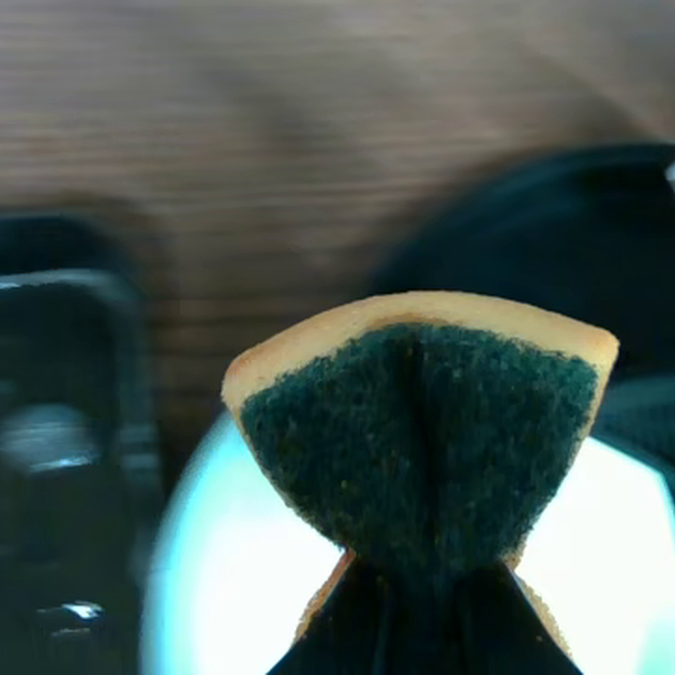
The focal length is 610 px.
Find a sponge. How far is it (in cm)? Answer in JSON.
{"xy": [413, 404], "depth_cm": 8.1}
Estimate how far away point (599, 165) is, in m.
0.27
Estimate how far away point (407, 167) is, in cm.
26.3
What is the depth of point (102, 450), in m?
0.21
